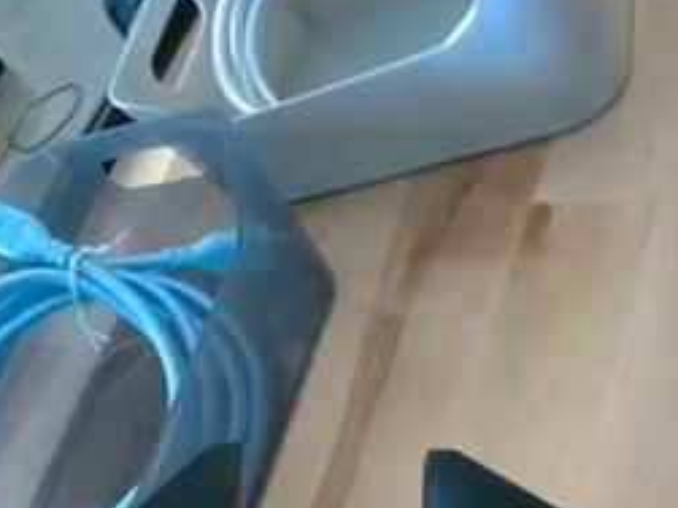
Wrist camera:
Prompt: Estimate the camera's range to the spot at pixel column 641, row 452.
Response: about 246 millimetres

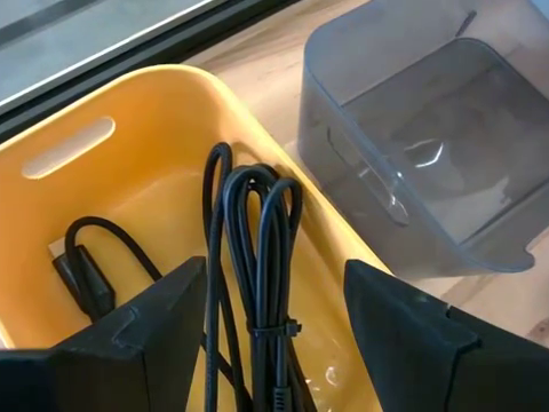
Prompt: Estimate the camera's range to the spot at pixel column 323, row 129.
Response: about 204 millimetres

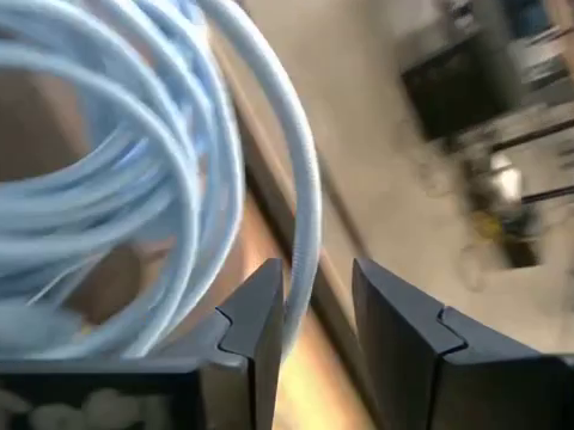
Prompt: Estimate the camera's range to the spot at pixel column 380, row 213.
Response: about 2206 millimetres

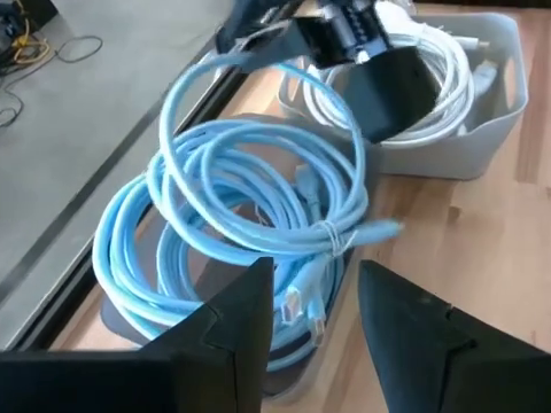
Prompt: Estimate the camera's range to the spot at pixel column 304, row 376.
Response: about 264 millimetres

